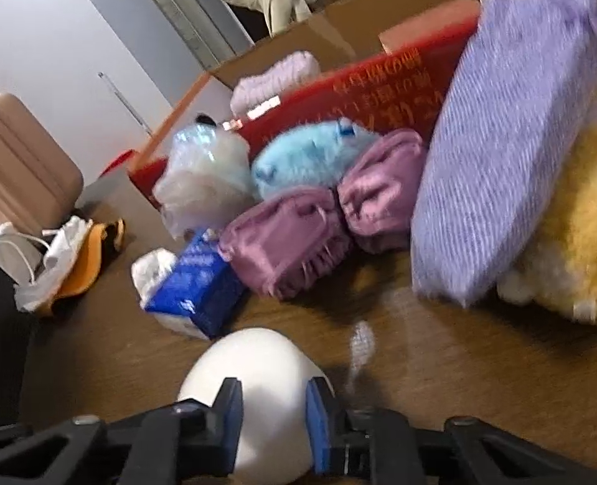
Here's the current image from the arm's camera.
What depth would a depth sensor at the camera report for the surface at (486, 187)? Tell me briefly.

Along the camera's viewing axis, the surface at (486, 187) is 13.7cm out.

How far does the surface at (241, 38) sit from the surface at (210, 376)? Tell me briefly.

The Euclidean distance from the surface at (210, 376) to the surface at (241, 38) measures 475.0cm.

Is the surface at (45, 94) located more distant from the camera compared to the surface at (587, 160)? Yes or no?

Yes.

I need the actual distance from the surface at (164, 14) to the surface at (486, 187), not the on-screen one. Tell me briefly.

The surface at (486, 187) lies at a distance from the surface at (164, 14) of about 358.6cm.

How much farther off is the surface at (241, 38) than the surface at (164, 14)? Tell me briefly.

Subtracting the depth of the surface at (164, 14) from that of the surface at (241, 38) gives 126.2cm.

